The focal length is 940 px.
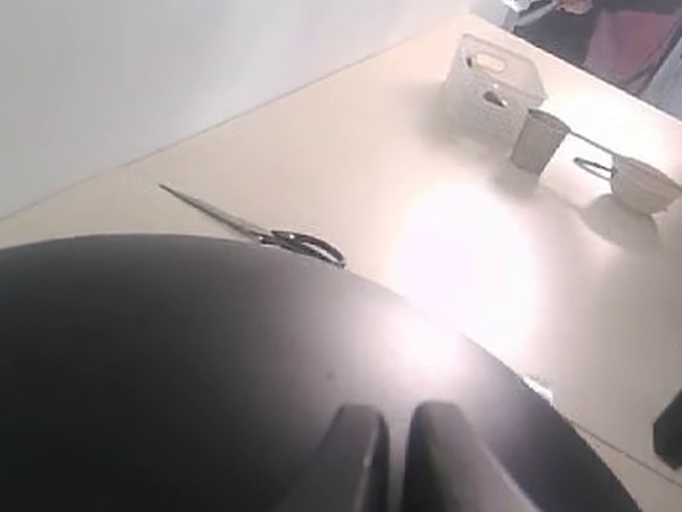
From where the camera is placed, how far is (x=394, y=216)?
3.228 ft

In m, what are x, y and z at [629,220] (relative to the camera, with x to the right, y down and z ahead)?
(0.385, -0.047, 1.232)

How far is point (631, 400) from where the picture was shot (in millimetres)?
884

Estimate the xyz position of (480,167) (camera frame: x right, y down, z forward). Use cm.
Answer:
(17.7, -11.3, 118.6)

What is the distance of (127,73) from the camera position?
76.5cm

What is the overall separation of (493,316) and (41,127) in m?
0.44

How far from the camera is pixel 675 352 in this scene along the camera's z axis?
0.99 meters

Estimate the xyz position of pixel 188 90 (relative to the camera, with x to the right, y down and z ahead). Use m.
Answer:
(-0.139, -0.151, 0.873)

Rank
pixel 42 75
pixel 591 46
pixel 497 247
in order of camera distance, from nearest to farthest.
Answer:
pixel 42 75 < pixel 497 247 < pixel 591 46

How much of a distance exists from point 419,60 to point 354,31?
0.26 m

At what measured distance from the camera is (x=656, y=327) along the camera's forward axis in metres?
1.02

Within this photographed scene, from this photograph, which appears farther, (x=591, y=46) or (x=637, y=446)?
(x=591, y=46)

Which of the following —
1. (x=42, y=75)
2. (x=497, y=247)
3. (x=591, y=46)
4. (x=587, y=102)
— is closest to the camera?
(x=42, y=75)

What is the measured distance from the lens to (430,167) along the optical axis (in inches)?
44.25

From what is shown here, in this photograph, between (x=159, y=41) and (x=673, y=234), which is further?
(x=673, y=234)

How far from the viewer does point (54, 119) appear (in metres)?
0.71

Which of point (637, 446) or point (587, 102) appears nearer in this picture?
point (637, 446)

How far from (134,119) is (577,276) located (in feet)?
1.70

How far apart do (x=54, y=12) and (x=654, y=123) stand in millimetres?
1248

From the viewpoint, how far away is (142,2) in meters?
0.73

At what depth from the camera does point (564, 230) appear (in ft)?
3.72

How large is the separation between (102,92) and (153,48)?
63 mm

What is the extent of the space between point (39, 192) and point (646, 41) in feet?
7.19
